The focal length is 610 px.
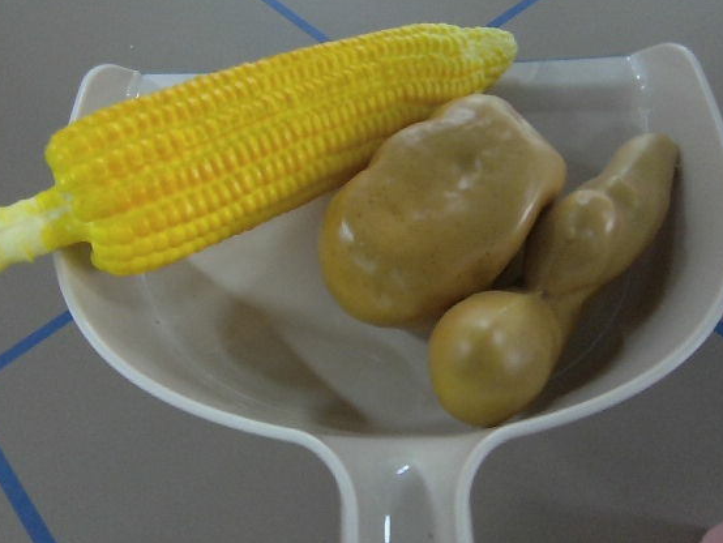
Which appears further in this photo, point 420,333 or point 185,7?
point 185,7

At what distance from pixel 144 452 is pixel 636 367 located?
1.006 feet

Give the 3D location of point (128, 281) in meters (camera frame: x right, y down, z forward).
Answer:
(-0.073, 0.003, 0.191)

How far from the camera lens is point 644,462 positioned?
1.192 ft

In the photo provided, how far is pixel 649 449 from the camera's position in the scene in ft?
1.20

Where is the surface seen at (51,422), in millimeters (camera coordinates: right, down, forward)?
(-197, 96, 387)

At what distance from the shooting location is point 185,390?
0.540 feet

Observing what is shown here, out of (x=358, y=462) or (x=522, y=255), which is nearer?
(x=358, y=462)

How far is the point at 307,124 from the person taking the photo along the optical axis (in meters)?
0.18

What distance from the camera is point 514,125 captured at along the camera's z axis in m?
0.18

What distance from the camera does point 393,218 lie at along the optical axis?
0.17m

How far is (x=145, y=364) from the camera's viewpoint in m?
0.17

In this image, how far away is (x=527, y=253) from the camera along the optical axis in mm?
181

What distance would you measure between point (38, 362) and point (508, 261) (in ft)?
1.16

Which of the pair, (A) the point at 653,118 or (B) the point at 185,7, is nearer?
(A) the point at 653,118

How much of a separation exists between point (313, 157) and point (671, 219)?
12.1 centimetres

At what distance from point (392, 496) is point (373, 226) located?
72 millimetres

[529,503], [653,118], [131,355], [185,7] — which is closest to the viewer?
[131,355]

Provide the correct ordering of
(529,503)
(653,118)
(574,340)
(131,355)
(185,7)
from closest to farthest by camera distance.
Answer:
1. (131,355)
2. (574,340)
3. (653,118)
4. (529,503)
5. (185,7)

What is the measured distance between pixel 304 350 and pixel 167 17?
1.641 ft

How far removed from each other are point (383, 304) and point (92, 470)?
0.28 meters

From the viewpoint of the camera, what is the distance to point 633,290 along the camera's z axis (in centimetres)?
20.1

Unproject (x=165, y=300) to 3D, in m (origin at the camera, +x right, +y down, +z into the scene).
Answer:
(-0.064, 0.010, 0.199)
